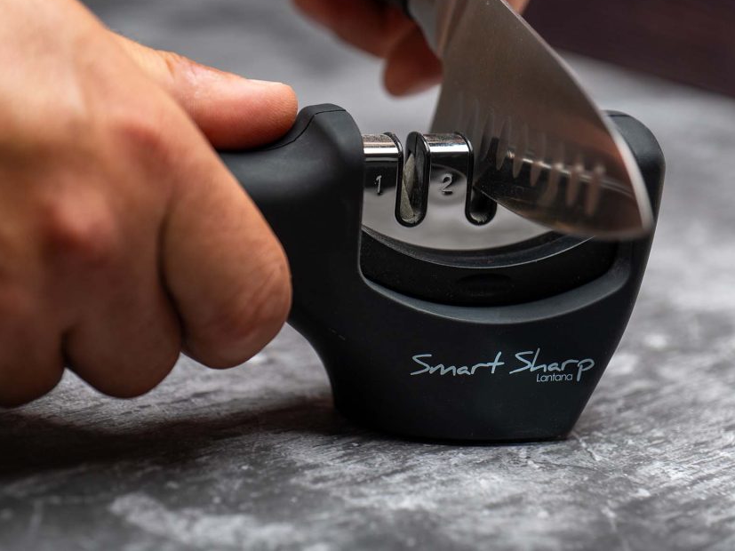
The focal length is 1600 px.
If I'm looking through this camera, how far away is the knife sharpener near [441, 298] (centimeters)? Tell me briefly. The knife sharpener near [441, 298] appears at a camera distance of 41.7 centimeters.
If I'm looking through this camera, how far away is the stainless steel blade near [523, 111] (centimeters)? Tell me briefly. The stainless steel blade near [523, 111] appears at a camera distance of 39.4 centimeters.
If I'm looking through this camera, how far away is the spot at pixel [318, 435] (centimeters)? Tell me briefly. The spot at pixel [318, 435] appears at a camera distance of 42.4 centimeters.
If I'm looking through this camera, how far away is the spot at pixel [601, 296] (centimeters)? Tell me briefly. The spot at pixel [601, 296] appears at a camera distance of 41.7 centimeters.
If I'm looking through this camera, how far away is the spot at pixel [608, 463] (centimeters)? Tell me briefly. The spot at pixel [608, 463] appears at a camera distance of 42.3 centimeters.
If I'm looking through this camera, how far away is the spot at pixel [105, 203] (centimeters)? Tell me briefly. The spot at pixel [105, 203] appears at a camera distance of 35.7 centimeters.
